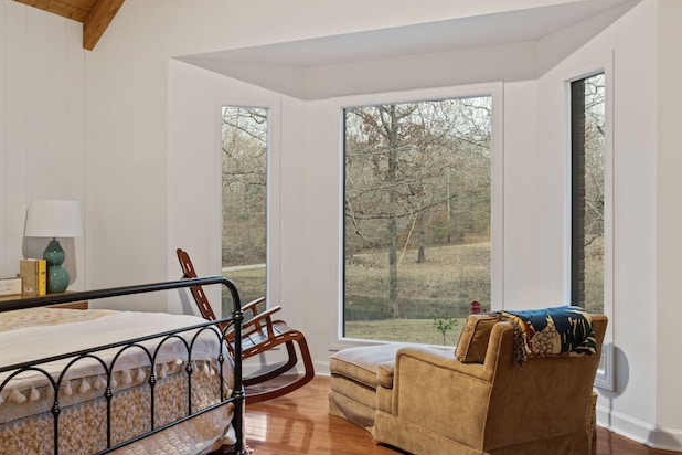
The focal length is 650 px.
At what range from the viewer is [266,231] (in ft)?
17.1

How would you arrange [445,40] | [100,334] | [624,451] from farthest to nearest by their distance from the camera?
[445,40], [624,451], [100,334]

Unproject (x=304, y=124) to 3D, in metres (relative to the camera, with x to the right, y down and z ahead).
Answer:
(-0.30, -0.84, 5.30)

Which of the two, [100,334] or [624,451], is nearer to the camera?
[100,334]

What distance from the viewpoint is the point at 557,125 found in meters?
4.33

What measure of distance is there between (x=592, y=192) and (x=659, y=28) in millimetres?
1070

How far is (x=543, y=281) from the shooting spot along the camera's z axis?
4.44 meters

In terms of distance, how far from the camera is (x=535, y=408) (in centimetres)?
298

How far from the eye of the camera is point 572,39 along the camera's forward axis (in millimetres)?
4167

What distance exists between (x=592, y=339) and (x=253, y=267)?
2.93 metres

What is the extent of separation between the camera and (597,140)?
4058 mm

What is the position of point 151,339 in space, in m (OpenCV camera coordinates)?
(-0.82, 0.49, 2.83)

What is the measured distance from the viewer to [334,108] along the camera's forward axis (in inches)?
204

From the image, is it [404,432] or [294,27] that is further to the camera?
[294,27]

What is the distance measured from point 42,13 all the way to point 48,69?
41 centimetres

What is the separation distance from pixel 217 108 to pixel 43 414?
124 inches

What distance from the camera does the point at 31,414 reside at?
2.31 metres

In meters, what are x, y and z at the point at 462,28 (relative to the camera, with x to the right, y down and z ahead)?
(0.80, -1.30, 4.22)

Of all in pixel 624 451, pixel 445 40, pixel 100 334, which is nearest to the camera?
pixel 100 334

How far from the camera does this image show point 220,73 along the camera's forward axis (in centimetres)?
506

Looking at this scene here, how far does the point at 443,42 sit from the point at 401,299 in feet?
6.43

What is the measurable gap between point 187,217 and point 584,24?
3.11 metres

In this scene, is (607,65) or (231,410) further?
(607,65)
